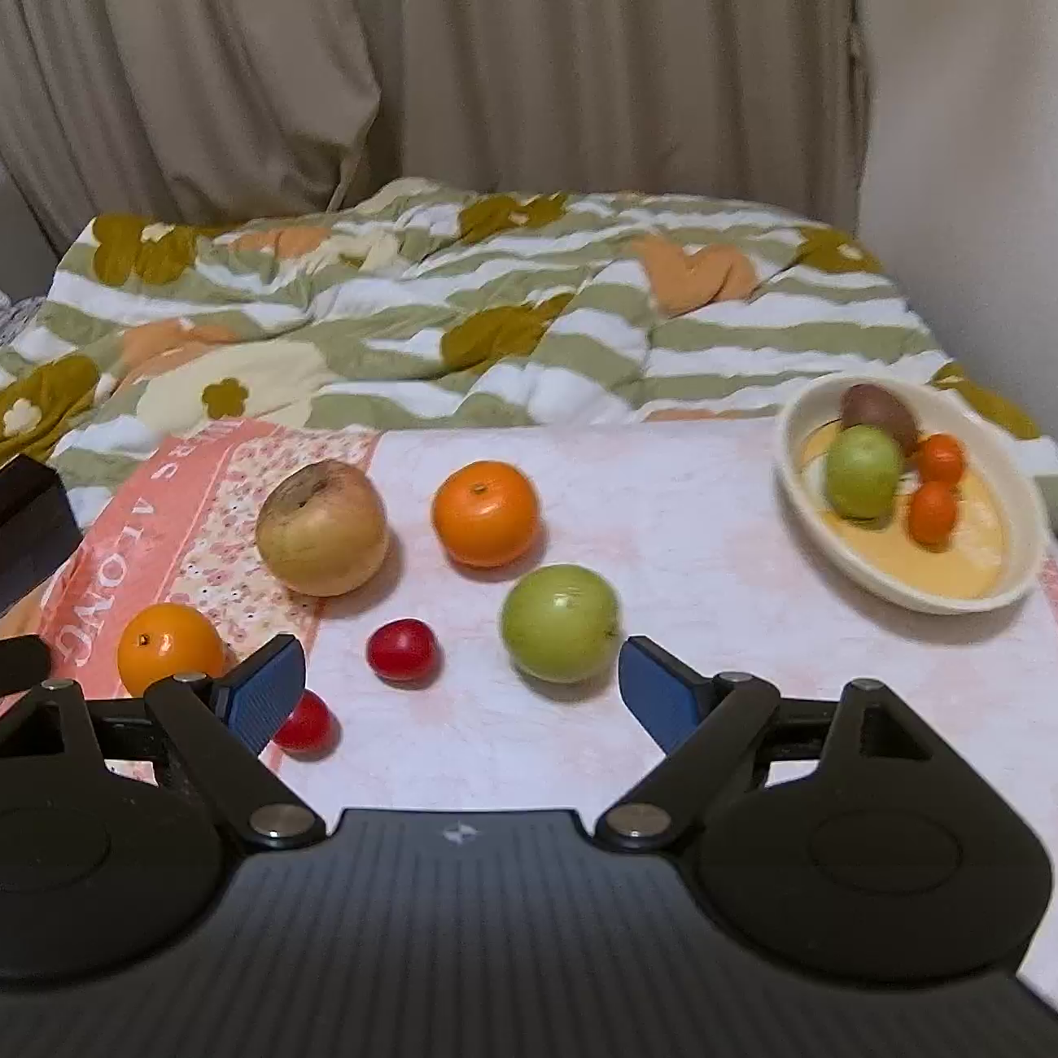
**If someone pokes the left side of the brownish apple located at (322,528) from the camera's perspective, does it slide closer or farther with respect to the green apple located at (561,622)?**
closer

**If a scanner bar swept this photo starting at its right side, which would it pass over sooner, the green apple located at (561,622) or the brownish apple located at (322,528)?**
the green apple

